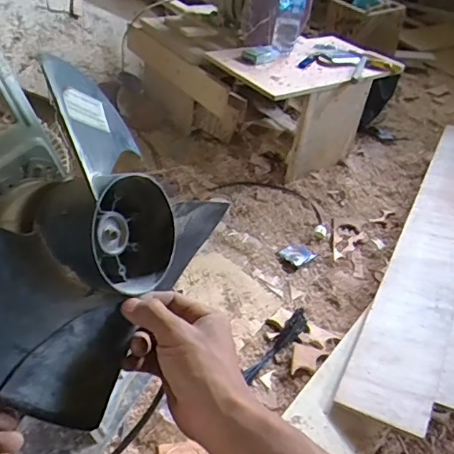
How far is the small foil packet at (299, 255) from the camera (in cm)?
121.5
